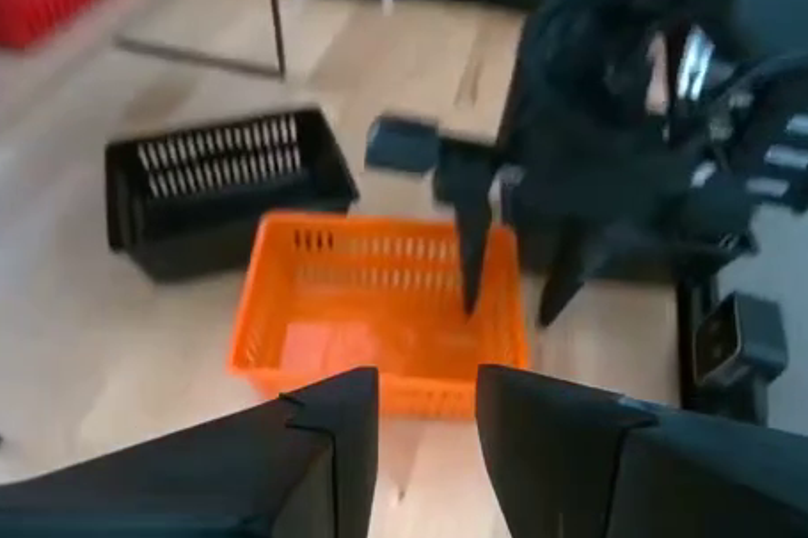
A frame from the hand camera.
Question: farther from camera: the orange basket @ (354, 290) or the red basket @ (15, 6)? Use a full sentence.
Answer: Out of the orange basket @ (354, 290) and the red basket @ (15, 6), the one further from the camera is the orange basket.

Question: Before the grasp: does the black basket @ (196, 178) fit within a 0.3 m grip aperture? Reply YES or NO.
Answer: YES

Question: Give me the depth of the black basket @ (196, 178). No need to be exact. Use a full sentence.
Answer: Along the camera's viewing axis, the black basket @ (196, 178) is 43 cm out.

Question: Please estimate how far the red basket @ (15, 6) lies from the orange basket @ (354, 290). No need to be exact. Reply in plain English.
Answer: Straight-line distance, the red basket @ (15, 6) to the orange basket @ (354, 290): 24 cm.

